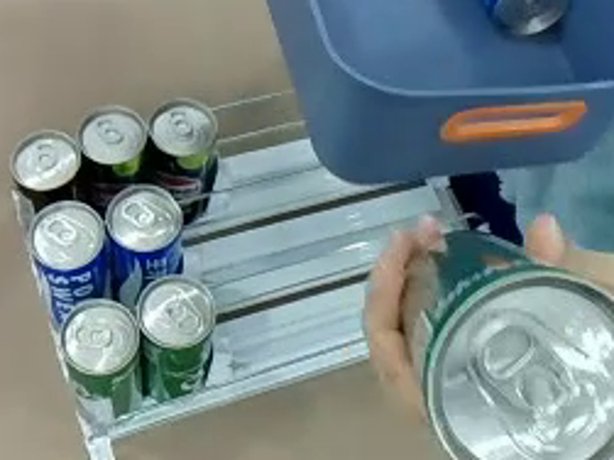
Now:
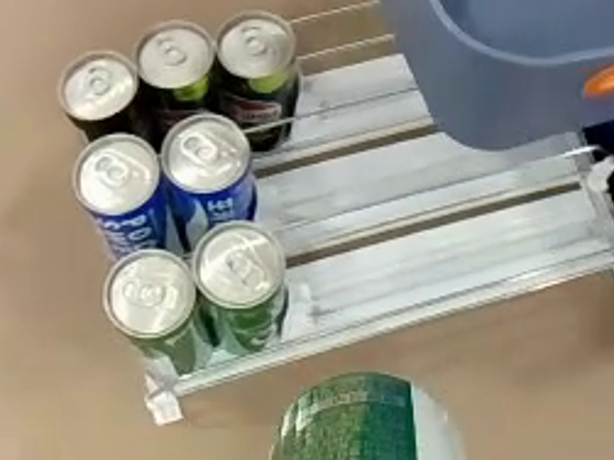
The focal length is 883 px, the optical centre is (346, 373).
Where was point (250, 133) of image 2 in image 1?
[179, 203]
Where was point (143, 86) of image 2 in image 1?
[85, 162]
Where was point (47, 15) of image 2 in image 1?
out of view
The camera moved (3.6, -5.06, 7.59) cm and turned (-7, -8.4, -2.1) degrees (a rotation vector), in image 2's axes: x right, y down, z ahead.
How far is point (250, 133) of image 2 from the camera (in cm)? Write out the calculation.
Match in image 1: (179, 203)
Lens distortion: too large to triangulate
Depth by eye ≈ 60.7 cm
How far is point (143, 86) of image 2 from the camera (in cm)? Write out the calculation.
Match in image 1: (85, 162)
Lens distortion: too large to triangulate
Depth by eye ≈ 53.9 cm
